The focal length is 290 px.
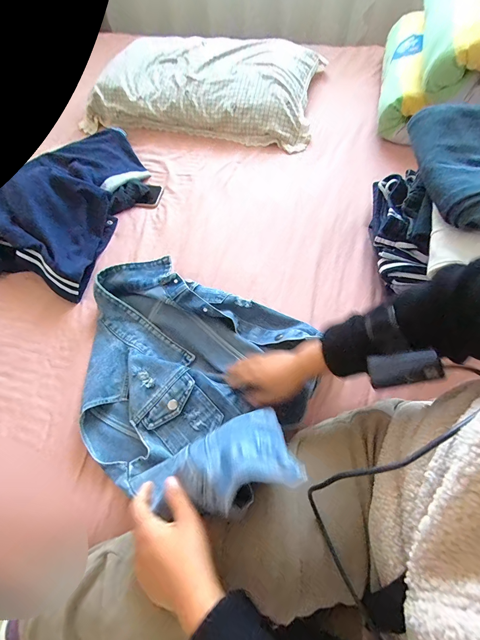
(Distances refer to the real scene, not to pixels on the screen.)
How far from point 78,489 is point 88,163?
0.781 meters

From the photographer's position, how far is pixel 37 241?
0.651 m

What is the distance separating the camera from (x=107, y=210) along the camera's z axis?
2.401ft

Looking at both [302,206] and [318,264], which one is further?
[302,206]

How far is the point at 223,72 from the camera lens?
873mm

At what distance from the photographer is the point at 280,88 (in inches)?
33.16

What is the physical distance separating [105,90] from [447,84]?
0.951 meters

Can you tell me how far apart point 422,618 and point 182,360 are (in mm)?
456

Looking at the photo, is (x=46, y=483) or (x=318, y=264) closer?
(x=46, y=483)

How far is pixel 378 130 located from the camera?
2.817 ft

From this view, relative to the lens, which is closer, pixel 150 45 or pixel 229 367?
pixel 229 367

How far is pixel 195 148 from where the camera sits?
886mm

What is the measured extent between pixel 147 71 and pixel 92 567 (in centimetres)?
123.0

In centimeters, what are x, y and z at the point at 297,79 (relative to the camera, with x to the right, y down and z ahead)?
(17.6, -74.3, 89.0)

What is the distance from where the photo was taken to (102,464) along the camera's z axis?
1.518ft

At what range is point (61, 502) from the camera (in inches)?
17.79

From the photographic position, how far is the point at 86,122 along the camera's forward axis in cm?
93.9

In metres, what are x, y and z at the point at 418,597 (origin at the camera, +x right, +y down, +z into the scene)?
(0.111, 0.174, 0.180)

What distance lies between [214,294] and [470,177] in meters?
0.457

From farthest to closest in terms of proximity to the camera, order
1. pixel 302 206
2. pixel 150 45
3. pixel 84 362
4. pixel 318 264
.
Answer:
pixel 150 45, pixel 302 206, pixel 318 264, pixel 84 362

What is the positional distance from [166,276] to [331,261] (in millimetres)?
386

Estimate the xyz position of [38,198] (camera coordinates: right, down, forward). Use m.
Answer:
(-0.479, -0.289, 0.684)

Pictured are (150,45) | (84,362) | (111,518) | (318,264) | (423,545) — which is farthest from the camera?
(150,45)
